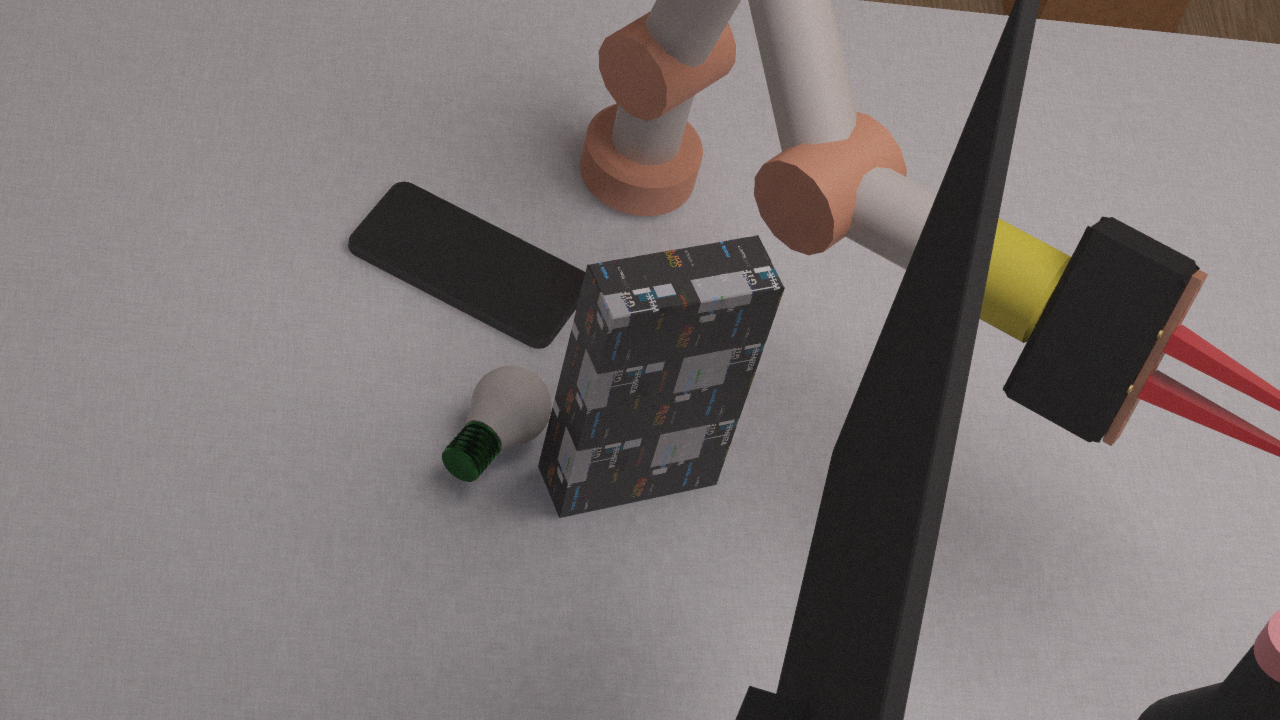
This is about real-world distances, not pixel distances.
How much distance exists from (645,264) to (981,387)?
325mm

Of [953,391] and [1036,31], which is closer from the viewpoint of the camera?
[953,391]

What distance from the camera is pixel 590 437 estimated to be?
132.7cm

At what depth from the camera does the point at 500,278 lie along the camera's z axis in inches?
58.27

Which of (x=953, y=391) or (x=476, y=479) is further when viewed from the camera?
(x=476, y=479)

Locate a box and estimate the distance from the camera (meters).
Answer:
[657,373], 1.300 meters

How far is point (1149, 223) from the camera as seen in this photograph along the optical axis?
162.4cm

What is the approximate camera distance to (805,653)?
3.578ft

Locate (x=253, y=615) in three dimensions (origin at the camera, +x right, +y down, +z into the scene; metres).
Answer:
(-0.213, 0.141, 1.309)

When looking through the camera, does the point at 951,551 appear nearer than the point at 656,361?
No

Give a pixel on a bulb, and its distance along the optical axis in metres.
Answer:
[498, 420], 1.374 metres

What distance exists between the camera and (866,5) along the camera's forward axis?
5.614 feet

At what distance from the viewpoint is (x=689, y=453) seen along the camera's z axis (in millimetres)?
1379

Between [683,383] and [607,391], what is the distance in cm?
4.7

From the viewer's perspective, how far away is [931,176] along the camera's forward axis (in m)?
1.61

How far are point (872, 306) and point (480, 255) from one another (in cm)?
25.5

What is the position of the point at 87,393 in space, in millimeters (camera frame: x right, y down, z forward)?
(-321, 19, 1381)

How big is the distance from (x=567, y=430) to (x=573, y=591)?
3.67 inches

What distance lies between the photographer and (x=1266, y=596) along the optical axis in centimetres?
144.2
